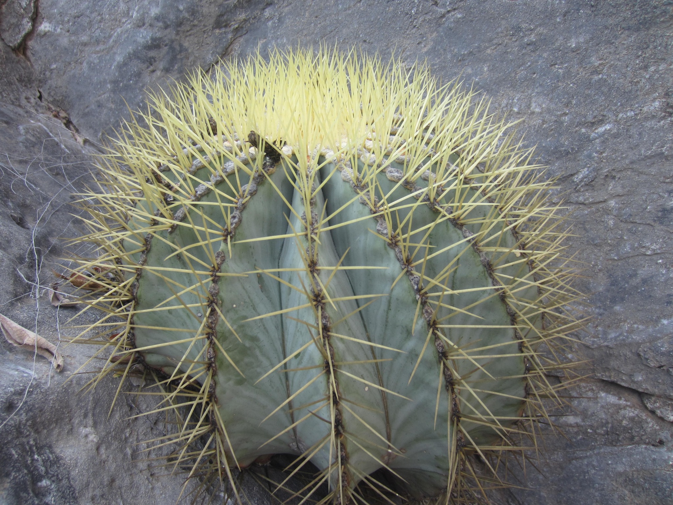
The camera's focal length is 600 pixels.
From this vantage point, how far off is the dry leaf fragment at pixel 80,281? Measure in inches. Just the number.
13.1
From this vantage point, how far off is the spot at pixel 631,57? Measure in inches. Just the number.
14.9
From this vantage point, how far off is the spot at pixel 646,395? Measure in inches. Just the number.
13.6
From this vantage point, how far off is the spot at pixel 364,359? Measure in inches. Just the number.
9.7
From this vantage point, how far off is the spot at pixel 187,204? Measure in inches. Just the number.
9.8
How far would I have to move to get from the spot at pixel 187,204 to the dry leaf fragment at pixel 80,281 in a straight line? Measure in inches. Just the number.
4.8
